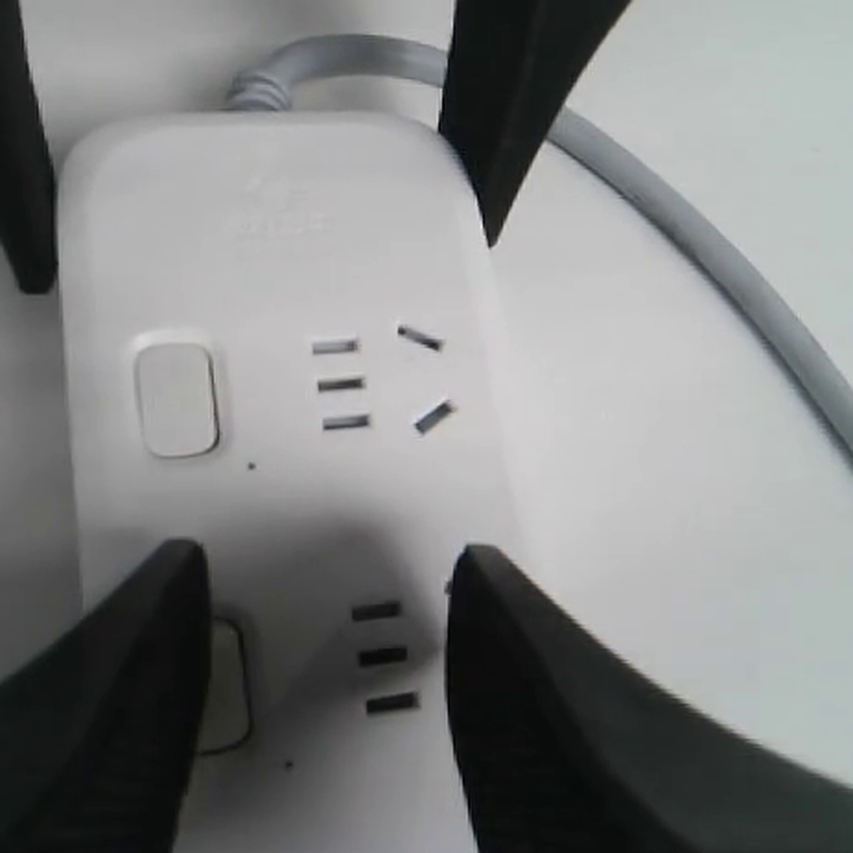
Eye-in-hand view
Poking the power strip so it moves away from the image's vertical centre line: right or left side? Right.
The power strip lands on which side, right or left, if the image is flipped side-to-side? Right.
If I pad the canvas so the switch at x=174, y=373 ends up centred, which side needs no padding, left or right? Right.
